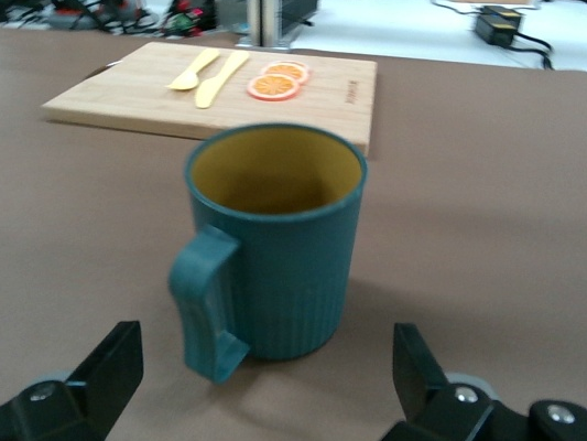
### How far does the hand have to reach forward to get level with the cup at (x=269, y=253)? In centimeters, please. Just the number.
0.9

### how far to strafe and how far to raise or lower to aim at the cup at (x=269, y=253)
In centimeters, please. Just the number. Positive means right and down.
[0.0, -3.5]

